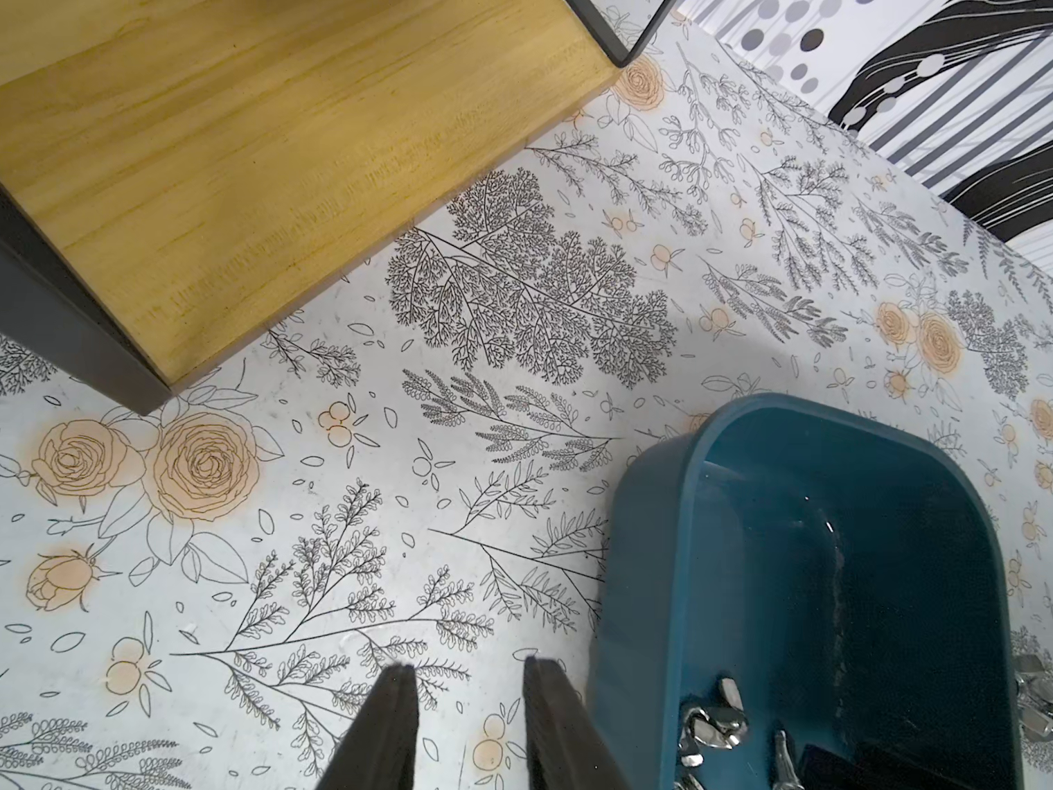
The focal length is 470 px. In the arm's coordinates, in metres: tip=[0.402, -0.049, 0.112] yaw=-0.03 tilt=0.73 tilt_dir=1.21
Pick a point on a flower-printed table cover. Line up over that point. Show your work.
Flower-printed table cover: pixel (106, 606)
Going straight down, the gripper lands at: (391, 603)
Offset right in the picture ≈ -0.099 m
Offset up in the picture ≈ 0.003 m
Picture right, in the arm's axes = (cos(yaw), sin(yaw)) = (cos(-0.03), sin(-0.03)) = (1.000, -0.030)
Picture up, in the arm's axes = (-sin(yaw), cos(yaw)) = (0.030, 1.000)
Move = offset right * picture right + offset up * picture up = -0.099 * (1.000, -0.030) + 0.003 * (0.030, 1.000) = (-0.099, 0.006) m
Target = tip + move = (0.402, -0.049) + (-0.099, 0.006) = (0.303, -0.043) m
Length of the move = sqrt((-0.099)^2 + 0.006^2) = 0.099 m
Lined up already (within 0.02 m)? 0.099 >= 0.02, so no
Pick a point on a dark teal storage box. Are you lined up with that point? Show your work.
Dark teal storage box: pixel (808, 571)
Going straight down, the gripper lands at: (391, 603)
Offset right in the picture ≈ 0.217 m
Offset up in the picture ≈ 0.006 m
Picture right, in the arm's axes = (cos(yaw), sin(yaw)) = (cos(-0.03), sin(-0.03)) = (1.000, -0.030)
Picture up, in the arm's axes = (-sin(yaw), cos(yaw)) = (0.030, 1.000)
Move = offset right * picture right + offset up * picture up = 0.217 * (1.000, -0.030) + 0.006 * (0.030, 1.000) = (0.217, -0.001) m
Target = tip + move = (0.402, -0.049) + (0.217, -0.001) = (0.619, -0.050) m
Length of the move = sqrt(0.217^2 + (-0.001)^2) = 0.217 m
Lined up (within 0.02 m)? 0.217 >= 0.02, so no
